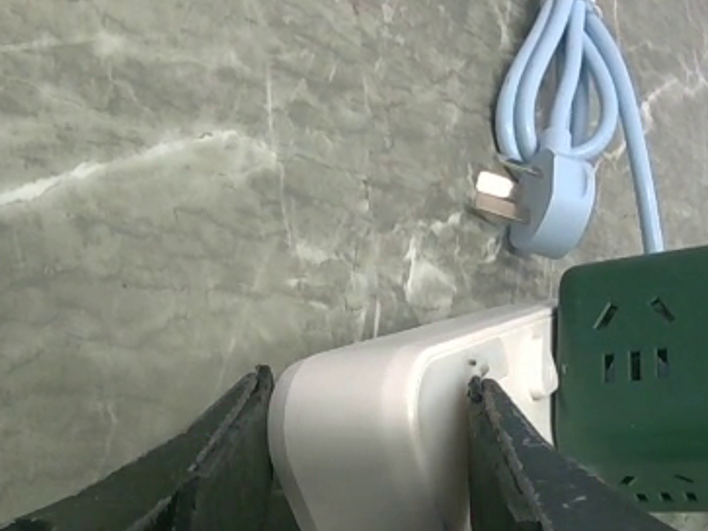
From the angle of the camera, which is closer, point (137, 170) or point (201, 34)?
point (137, 170)

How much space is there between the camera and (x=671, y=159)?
1.420 ft

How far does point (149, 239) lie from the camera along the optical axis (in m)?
0.171

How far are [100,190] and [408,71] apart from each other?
13.2 centimetres

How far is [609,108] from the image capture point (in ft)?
0.953

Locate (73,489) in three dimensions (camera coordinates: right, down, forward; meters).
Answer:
(-0.052, 0.042, 0.143)

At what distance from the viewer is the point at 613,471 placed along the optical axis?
0.172m

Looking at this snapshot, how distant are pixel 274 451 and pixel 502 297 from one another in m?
0.150

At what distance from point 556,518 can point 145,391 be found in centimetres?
10.4

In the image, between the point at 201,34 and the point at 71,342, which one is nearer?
the point at 71,342

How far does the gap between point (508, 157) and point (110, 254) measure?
0.166 meters

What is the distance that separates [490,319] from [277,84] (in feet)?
0.299

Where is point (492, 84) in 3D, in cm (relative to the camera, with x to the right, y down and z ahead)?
(5.5, -7.1, 30.3)

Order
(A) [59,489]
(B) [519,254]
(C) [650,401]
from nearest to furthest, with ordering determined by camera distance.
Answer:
1. (A) [59,489]
2. (C) [650,401]
3. (B) [519,254]

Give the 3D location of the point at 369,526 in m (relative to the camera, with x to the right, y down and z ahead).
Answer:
(0.003, 0.046, 0.134)

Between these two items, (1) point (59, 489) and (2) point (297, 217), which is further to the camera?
(2) point (297, 217)

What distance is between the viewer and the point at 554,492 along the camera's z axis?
0.086 m

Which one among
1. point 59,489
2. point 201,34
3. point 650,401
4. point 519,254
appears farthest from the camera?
point 519,254

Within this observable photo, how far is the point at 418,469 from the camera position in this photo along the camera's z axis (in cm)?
12.8

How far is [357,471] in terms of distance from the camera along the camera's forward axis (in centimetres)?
13.1

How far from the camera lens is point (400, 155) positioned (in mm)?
247

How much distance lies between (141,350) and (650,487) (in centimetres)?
12.0

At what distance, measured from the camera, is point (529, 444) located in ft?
0.343
